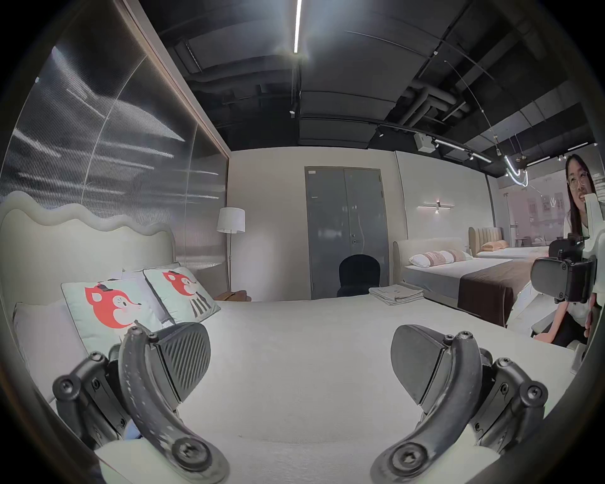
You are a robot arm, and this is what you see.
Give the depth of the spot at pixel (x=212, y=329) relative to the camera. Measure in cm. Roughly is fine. 78 centimeters.
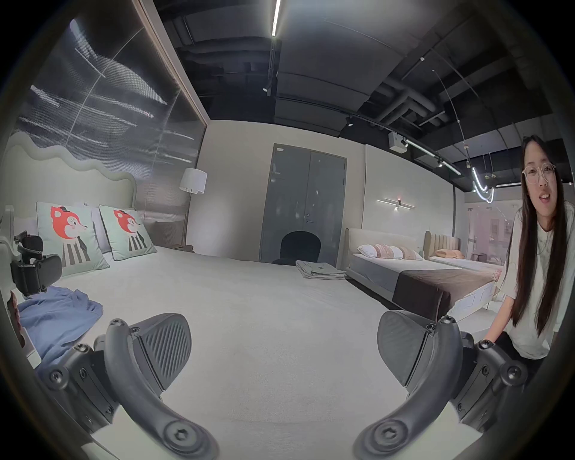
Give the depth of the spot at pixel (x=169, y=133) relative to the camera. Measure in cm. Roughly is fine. 166 centimeters.
